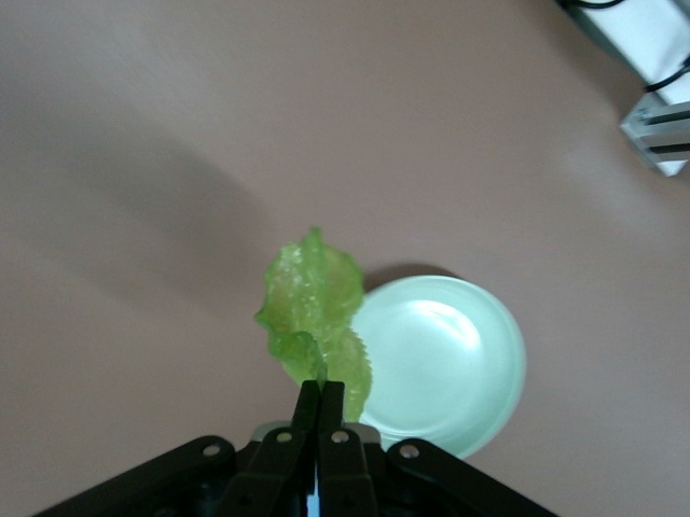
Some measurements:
[request] Compare point (25,371) with the lettuce at (314,312): which one is closer to the camera? Answer in a sentence.
[reply] When point (25,371) and the lettuce at (314,312) are compared by distance to the camera, the closer is the lettuce at (314,312).
[request] Compare point (252,403) with point (98,24): which one is closer to the camera? Answer in a sentence.
[reply] When point (252,403) and point (98,24) are compared by distance to the camera, the closer is point (98,24).
[request] Compare point (547,488) with point (615,47): which one is closer to the camera? Answer in a sentence.
[reply] When point (547,488) and point (615,47) are compared by distance to the camera, the closer is point (615,47).
[request] Estimate, in the real 3D scene, the distance from point (615,47) to point (25,371). [meters] Answer in a sentence.
[reply] The direct distance between point (615,47) and point (25,371) works out to 0.615 metres.
[request] Tell me the distance from the viewpoint to point (663,40). [meters] Tell me briefly.
[reply] The z-distance from the camera to point (663,40) is 0.381 metres.
[request] At what distance from the camera does point (628,252) appear (meters)? Answer in a sentence.
[reply] Relative to the camera, point (628,252) sits at a depth of 0.436 metres.
[request] Tell me how far it is between point (98,24) and the lettuce at (314,312). [meters] Tell me briefly.
[reply] From point (98,24) to the lettuce at (314,312) it is 0.317 metres.
